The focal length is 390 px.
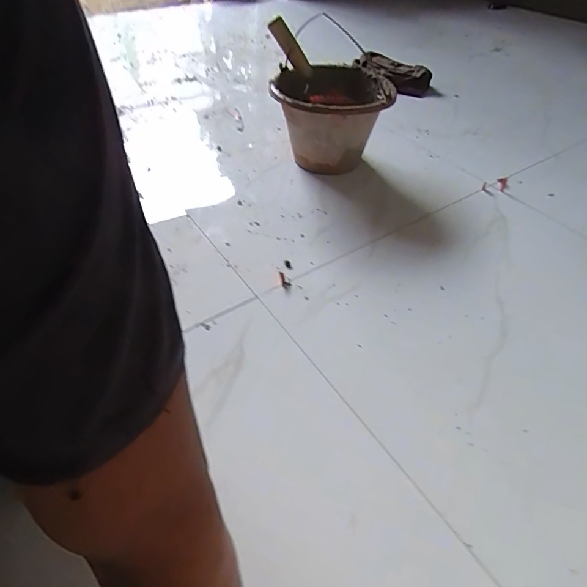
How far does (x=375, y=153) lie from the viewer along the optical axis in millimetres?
1080

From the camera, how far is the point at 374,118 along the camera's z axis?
0.767 m

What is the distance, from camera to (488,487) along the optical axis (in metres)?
0.441

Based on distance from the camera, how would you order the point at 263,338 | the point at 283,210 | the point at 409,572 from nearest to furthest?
the point at 409,572
the point at 263,338
the point at 283,210

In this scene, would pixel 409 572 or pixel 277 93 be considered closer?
pixel 409 572

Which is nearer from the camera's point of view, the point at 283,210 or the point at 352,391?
the point at 352,391

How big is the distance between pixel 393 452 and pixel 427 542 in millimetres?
93

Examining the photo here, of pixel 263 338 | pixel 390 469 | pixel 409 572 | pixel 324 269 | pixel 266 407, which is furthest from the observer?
pixel 324 269

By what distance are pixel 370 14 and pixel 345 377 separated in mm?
2265

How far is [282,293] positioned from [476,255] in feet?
1.190

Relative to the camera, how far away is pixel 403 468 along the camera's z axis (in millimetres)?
454

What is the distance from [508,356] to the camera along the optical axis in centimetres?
55.5

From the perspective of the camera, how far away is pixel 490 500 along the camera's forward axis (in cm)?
43.2

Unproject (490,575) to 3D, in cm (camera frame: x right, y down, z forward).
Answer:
(19.4, 27.8, 38.8)

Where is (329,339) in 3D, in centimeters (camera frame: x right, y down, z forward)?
(5.3, 6.8, 57.9)

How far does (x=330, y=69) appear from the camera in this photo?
914 millimetres

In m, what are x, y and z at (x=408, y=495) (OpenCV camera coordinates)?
(0.126, 0.221, 0.432)

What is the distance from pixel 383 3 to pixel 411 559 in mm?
2453

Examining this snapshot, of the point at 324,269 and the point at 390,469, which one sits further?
the point at 324,269

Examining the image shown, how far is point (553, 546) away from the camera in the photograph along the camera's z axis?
40.5cm

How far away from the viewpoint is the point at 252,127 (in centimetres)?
108.9

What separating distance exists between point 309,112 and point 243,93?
2.275ft

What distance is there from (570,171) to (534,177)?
69 mm
